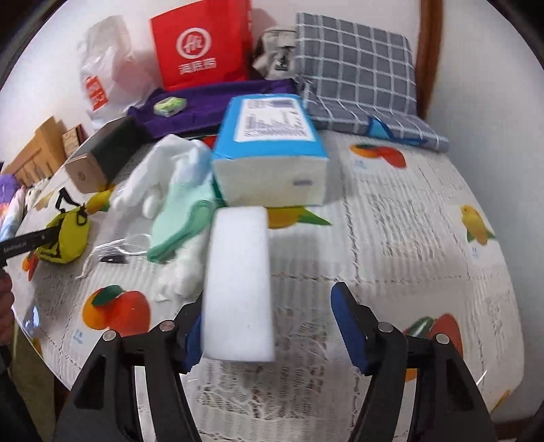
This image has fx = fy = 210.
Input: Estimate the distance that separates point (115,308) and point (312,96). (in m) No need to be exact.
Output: Approximately 0.38m
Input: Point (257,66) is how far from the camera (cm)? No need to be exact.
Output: Approximately 38cm
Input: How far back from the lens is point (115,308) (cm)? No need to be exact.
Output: Approximately 13cm
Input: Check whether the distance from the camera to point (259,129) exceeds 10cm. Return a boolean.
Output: True
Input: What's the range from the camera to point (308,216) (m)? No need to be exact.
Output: Approximately 0.18m
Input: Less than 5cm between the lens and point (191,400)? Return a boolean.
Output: False
